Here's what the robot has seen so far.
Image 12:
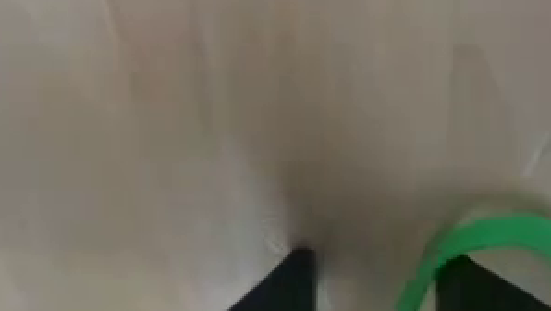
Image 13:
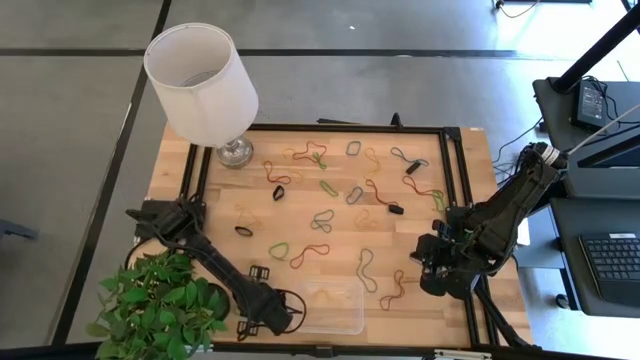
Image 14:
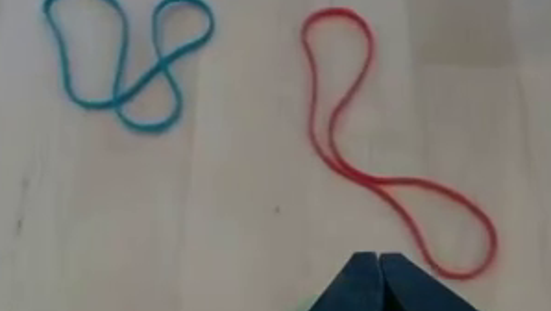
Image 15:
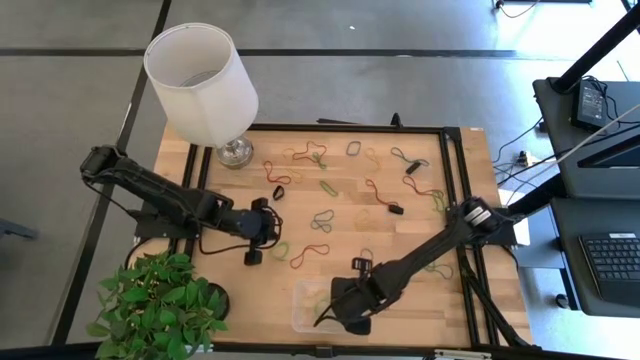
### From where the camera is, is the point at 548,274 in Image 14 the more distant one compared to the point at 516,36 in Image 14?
nope

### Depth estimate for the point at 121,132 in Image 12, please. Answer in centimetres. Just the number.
8.3

